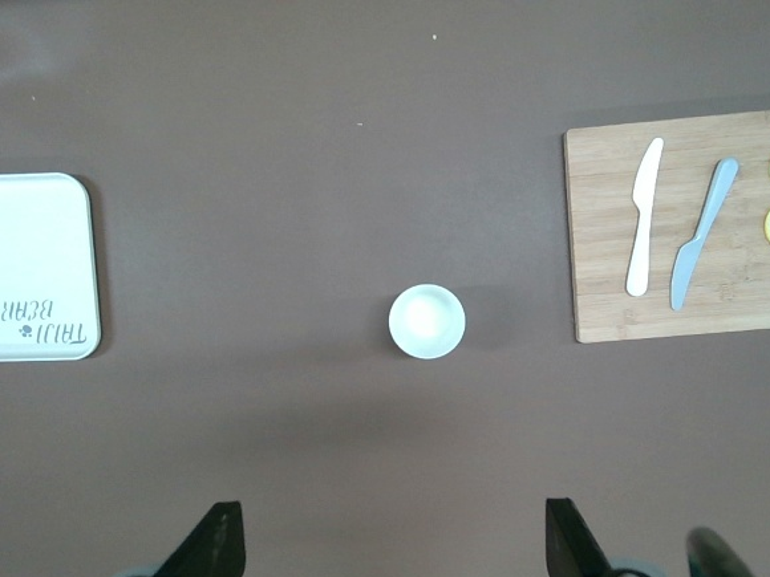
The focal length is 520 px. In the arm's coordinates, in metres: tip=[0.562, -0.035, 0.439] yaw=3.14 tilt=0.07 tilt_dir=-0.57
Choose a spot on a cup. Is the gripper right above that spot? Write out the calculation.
Cup: at (426, 321)
Going straight down, the gripper lands at: (435, 349)
Error right in the image ~ -0.010 m
Error up in the image ~ 0.026 m
Image right, in the arm's axes = (cos(yaw), sin(yaw)) = (cos(3.14), sin(3.14)) = (-1.000, 0.002)
Image up, in the arm's axes = (-sin(yaw), cos(yaw)) = (-0.002, -1.000)
Move = error right * image right + error up * image up = -0.010 * (-1.000, 0.002) + 0.026 * (-0.002, -1.000) = (0.010, -0.026) m
New position = tip + move = (0.562, -0.035) + (0.010, -0.026) = (0.572, -0.061) m
Length of the move = sqrt(0.010**2 + (-0.026)**2) = 0.028 m
Lined up (within 0.02 m)? 0.028 >= 0.02, so no
